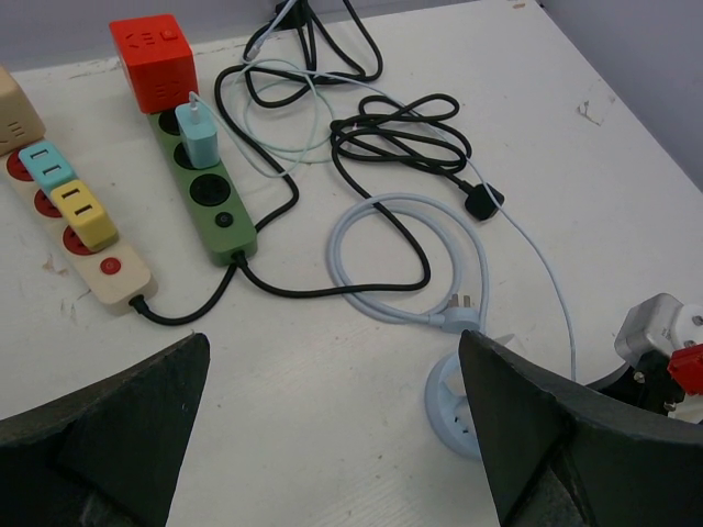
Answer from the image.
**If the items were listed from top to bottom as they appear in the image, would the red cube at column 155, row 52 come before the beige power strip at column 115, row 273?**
yes

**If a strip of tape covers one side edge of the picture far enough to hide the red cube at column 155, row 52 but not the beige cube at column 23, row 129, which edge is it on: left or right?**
right

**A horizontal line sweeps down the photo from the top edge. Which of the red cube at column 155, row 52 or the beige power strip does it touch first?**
the red cube

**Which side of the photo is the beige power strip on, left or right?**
left

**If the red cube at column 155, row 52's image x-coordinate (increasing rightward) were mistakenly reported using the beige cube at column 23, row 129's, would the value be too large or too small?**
too small

